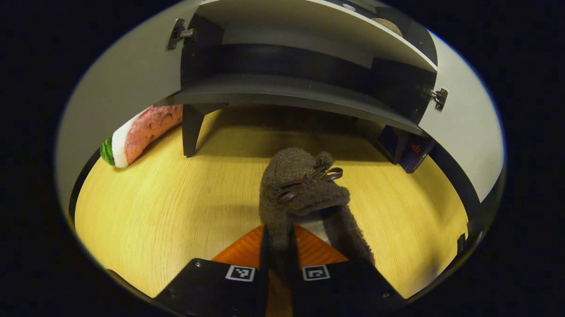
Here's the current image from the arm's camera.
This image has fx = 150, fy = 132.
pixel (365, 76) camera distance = 0.362 meters
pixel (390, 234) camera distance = 0.157 meters
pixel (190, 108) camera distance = 0.185 meters
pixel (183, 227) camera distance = 0.135 meters
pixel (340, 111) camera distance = 0.184 meters
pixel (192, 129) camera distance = 0.209 meters
